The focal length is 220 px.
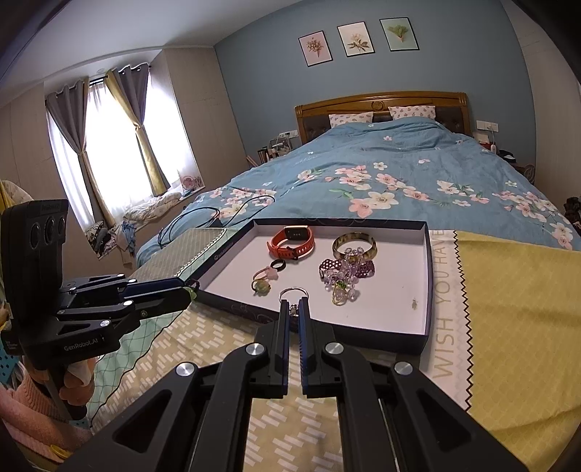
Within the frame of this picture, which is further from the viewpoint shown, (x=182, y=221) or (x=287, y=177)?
(x=287, y=177)

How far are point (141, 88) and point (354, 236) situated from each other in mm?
2968

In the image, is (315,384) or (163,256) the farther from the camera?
(163,256)

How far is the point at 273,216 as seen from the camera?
60.9cm

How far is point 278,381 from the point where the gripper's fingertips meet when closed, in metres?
0.06

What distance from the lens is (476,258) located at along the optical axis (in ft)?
0.72

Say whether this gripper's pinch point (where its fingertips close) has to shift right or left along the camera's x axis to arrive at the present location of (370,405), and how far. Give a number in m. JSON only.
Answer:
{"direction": "right", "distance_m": 0.022}

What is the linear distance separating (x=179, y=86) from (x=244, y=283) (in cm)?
273.3

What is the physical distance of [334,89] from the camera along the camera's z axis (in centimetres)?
184.5

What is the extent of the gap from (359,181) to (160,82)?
9.012 ft

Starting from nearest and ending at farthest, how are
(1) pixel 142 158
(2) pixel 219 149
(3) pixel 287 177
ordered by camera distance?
(3) pixel 287 177, (1) pixel 142 158, (2) pixel 219 149

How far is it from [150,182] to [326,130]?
2062mm

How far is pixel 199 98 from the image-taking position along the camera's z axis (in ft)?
6.78

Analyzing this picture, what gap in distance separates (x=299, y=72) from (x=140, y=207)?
2260mm

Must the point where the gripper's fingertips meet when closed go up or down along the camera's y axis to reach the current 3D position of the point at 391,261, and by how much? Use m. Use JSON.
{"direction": "up", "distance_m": 0.023}

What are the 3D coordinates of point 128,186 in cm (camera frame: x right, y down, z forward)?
(-181.6, -72.0, 191.2)

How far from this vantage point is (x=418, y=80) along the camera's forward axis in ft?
4.53

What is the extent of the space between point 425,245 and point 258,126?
2.86 meters

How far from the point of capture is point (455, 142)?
1167mm

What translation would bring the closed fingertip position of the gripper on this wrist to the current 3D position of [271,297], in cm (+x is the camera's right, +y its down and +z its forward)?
(-2.6, 2.1, 13.9)

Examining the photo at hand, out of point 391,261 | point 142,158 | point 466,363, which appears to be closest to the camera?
point 466,363

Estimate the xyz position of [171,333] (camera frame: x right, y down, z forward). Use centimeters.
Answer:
(-15.8, 10.7, 24.9)

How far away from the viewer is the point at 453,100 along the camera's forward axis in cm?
126.5

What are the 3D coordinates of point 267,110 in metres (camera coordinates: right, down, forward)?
(-0.306, -1.738, 2.343)

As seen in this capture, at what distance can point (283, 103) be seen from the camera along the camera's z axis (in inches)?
86.55

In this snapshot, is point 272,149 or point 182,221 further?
point 272,149

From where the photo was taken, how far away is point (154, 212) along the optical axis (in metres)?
1.91
